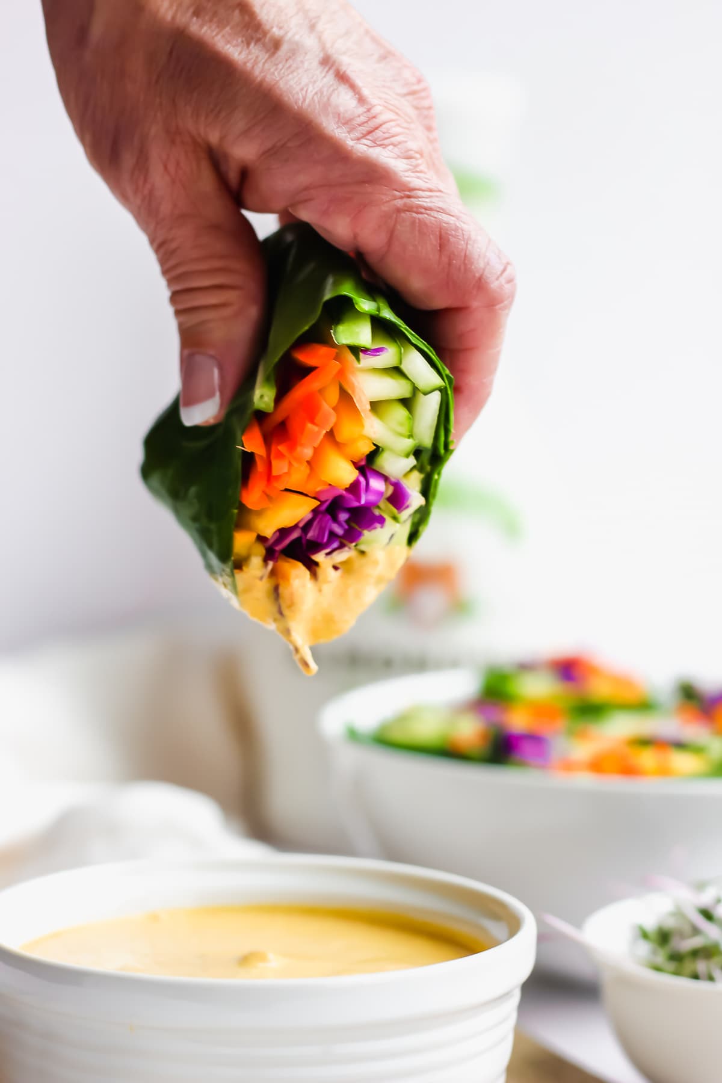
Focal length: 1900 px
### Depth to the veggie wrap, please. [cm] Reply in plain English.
Measured from the camera, the veggie wrap is 36.1 cm away.

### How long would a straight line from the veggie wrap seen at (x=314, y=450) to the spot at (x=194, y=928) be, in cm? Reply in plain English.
From the veggie wrap seen at (x=314, y=450) to the spot at (x=194, y=928) it is 11.5 cm.

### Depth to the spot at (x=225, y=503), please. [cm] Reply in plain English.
The range from the camera to the spot at (x=225, y=503) is 37.4 cm.

